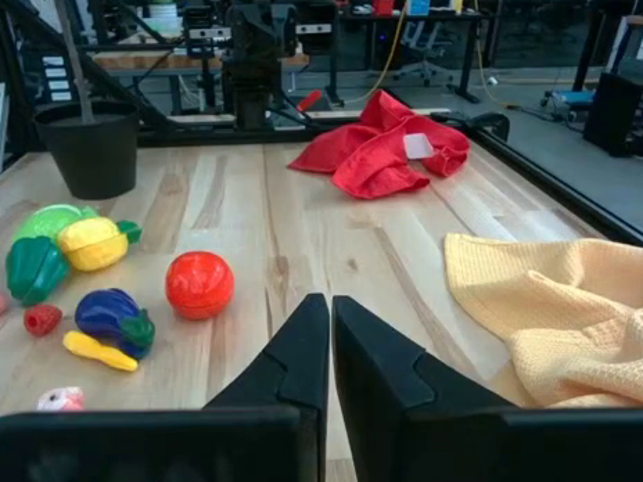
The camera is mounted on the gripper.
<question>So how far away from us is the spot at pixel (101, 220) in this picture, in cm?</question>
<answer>40.1 centimetres</answer>
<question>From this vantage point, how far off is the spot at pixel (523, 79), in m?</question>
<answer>4.947 metres</answer>
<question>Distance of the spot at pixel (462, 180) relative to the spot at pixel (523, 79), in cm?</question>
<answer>504.4 centimetres</answer>
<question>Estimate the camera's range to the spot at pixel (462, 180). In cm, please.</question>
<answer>61.1 centimetres</answer>
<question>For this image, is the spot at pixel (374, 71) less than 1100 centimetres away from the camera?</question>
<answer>Yes</answer>
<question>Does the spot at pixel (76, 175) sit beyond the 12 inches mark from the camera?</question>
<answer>Yes</answer>
